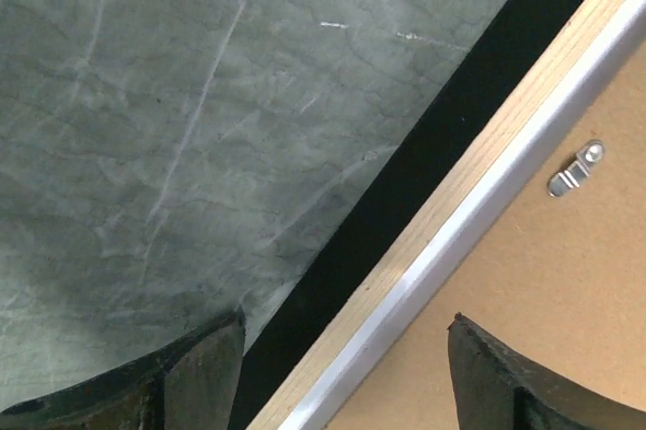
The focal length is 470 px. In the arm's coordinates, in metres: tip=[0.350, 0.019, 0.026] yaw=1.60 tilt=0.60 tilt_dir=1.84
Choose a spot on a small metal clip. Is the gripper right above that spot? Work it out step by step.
Small metal clip: pixel (567, 179)
Going straight down, the gripper lands at: (342, 321)
Error right in the picture ≈ 0.085 m
Error up in the picture ≈ 0.028 m
Picture right, in the arm's axes = (cos(yaw), sin(yaw)) = (cos(1.60), sin(1.60)) = (-0.029, 1.000)
Picture up, in the arm's axes = (-sin(yaw), cos(yaw)) = (-1.000, -0.029)
Move = error right · picture right + error up · picture up = 0.085 · (-0.029, 1.000) + 0.028 · (-1.000, -0.029) = (-0.030, 0.084) m
Goal = tip + move = (0.350, 0.019) + (-0.030, 0.084) = (0.320, 0.103) m
Distance to move = √((-0.030)² + 0.084²) = 0.089 m
Lined up (within 0.02 m)? 0.089 ≥ 0.02, so no
